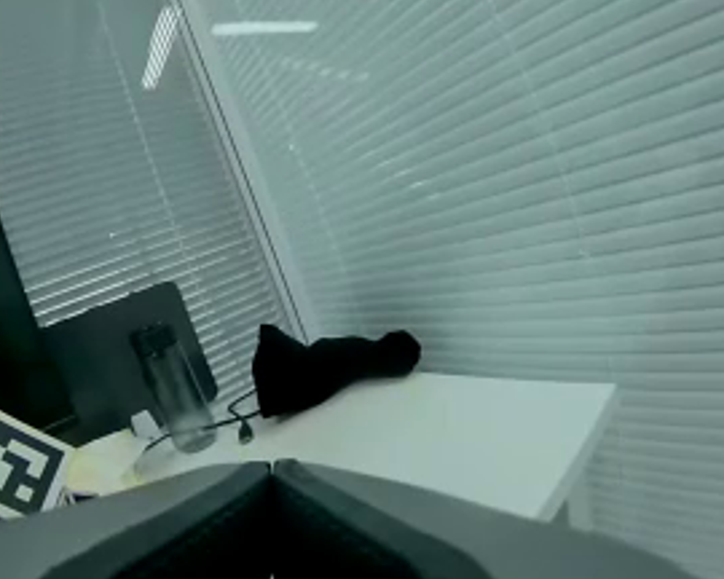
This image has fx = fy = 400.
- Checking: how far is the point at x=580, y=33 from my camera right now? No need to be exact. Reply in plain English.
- It's 332 mm away.
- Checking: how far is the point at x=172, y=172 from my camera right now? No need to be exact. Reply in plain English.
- It's 730 mm away.
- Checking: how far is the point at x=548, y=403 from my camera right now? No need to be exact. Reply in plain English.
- It's 407 mm away.
